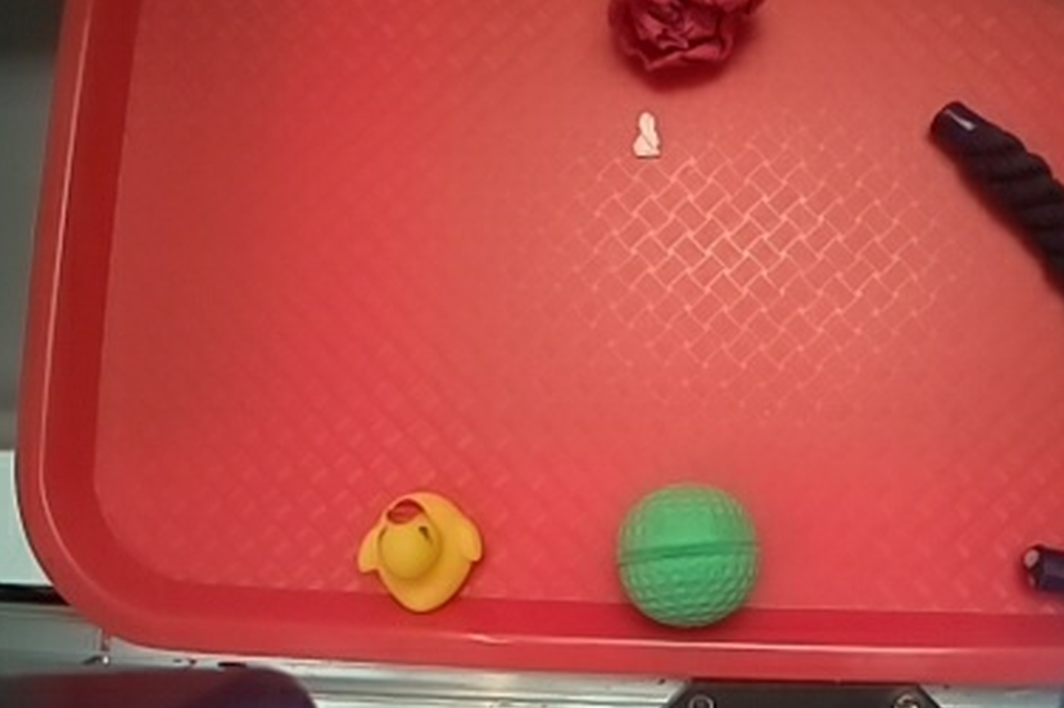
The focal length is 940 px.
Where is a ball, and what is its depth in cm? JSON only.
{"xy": [686, 556], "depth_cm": 26.1}
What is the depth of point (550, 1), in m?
0.308
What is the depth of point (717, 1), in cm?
28.8
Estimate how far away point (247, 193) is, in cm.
30.4
